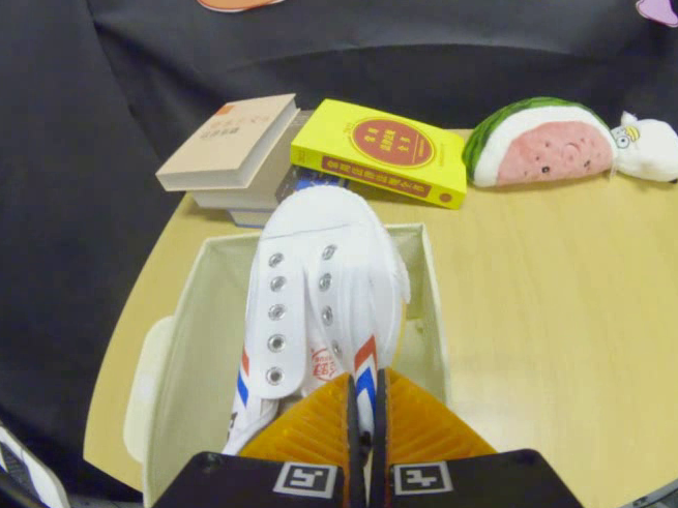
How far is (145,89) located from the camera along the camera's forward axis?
0.638 meters

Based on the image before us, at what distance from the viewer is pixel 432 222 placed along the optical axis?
0.468 m

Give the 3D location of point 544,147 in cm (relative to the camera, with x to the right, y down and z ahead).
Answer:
(31.2, -18.5, 41.4)

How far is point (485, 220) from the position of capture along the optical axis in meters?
0.455

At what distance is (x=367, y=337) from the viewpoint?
14.7 cm

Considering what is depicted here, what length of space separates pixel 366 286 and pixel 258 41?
0.699 metres

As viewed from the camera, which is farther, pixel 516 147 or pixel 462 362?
pixel 516 147

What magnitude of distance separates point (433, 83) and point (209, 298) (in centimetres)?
65.4

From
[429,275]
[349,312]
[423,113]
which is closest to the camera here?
[349,312]

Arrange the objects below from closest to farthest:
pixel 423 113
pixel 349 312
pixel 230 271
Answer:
1. pixel 349 312
2. pixel 230 271
3. pixel 423 113

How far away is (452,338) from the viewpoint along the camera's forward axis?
0.353 m

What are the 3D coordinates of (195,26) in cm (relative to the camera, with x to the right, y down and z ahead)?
(-34.3, -57.1, 51.7)

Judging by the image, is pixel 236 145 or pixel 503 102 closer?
pixel 236 145

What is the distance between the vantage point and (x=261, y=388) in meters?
0.133

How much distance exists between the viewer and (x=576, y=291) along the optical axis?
348mm

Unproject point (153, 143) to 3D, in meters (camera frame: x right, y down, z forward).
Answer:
(-0.513, -0.333, 0.759)

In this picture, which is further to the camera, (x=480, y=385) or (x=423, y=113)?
(x=423, y=113)

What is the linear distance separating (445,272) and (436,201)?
0.132 m

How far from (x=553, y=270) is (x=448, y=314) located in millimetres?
164

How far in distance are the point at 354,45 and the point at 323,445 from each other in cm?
73.6

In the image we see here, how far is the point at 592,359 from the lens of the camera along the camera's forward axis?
284mm

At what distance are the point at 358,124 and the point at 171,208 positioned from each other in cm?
65.8

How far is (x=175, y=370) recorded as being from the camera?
0.215 metres
